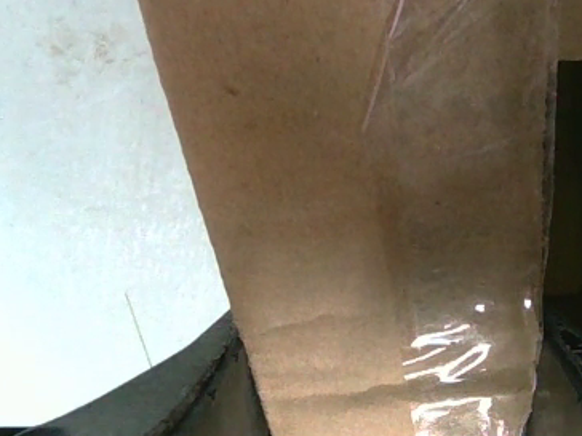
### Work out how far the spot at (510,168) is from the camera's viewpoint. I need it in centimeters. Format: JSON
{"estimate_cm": 9}

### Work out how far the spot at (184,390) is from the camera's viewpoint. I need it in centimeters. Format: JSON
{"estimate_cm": 9}

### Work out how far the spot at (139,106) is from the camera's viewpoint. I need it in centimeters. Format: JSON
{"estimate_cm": 23}

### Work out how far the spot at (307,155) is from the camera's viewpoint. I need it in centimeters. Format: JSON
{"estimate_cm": 9}

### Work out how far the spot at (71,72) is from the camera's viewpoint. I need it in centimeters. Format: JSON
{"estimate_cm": 22}

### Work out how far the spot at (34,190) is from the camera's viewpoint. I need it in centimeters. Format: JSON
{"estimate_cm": 24}

